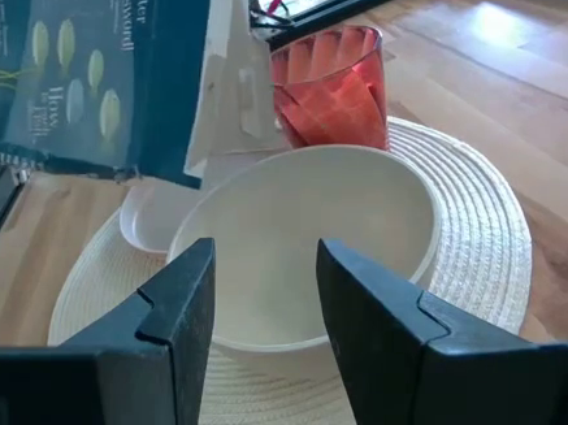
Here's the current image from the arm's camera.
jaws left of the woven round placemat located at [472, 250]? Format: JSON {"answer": true}
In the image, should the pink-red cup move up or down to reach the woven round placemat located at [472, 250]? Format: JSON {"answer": "down"}
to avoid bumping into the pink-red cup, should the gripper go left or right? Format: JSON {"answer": "left"}
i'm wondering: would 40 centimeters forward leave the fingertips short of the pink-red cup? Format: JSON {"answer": false}
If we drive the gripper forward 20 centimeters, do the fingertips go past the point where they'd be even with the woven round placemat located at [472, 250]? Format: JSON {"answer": true}
